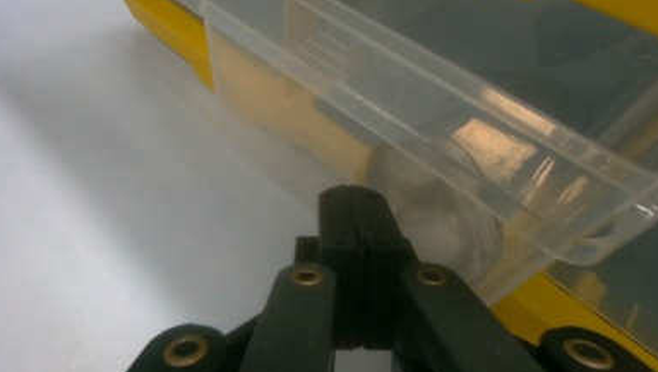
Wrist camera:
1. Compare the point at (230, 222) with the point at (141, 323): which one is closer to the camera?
point at (141, 323)
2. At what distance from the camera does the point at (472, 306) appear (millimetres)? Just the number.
62
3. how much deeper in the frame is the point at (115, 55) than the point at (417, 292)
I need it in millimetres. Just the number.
156
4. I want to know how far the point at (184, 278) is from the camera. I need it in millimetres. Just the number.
145
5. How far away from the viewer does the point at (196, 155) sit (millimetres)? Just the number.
183
